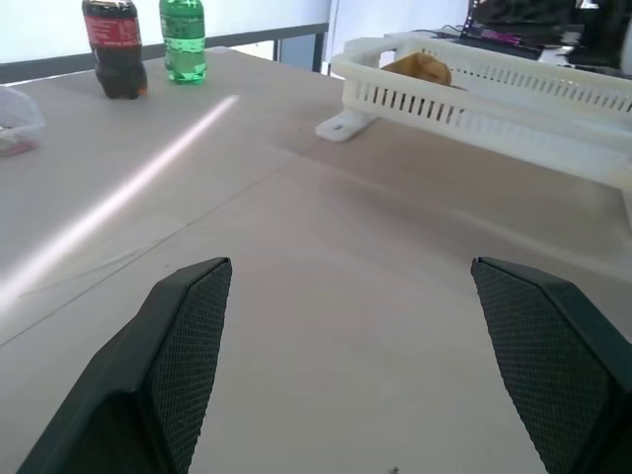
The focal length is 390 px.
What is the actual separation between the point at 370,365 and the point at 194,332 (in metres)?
0.16

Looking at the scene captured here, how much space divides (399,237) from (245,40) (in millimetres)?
960

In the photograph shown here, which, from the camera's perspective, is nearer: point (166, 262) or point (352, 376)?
point (352, 376)

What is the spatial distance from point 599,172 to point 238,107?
0.42m

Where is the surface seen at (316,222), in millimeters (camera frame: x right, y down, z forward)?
(0, -14, 328)

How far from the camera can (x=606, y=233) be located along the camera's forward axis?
1.208 ft

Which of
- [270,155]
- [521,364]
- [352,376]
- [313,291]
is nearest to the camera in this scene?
[521,364]

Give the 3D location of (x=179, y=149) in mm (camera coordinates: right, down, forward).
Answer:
(-144, -94, 408)

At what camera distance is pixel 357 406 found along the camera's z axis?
0.20 m

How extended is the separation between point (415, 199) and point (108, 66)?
40.5 centimetres

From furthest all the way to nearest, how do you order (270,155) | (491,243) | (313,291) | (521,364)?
(270,155)
(491,243)
(313,291)
(521,364)

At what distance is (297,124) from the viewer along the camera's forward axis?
0.50 metres

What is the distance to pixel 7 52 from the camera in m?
0.59

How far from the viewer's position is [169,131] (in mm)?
441

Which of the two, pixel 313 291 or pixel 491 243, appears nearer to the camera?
pixel 313 291

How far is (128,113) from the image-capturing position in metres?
0.47

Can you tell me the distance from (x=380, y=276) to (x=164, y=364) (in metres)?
0.23

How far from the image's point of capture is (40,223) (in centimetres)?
28.9

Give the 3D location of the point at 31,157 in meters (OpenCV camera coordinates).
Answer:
(-0.271, -0.078, 0.365)

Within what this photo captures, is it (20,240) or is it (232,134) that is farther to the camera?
(232,134)

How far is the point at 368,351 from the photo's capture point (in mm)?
227

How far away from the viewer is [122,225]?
298mm

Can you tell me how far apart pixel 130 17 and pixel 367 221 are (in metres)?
0.38
